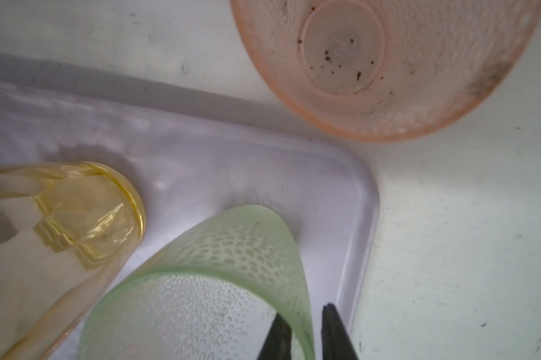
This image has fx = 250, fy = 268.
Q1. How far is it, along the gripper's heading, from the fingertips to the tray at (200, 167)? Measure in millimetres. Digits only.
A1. 65

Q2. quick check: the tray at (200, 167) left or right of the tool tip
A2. left

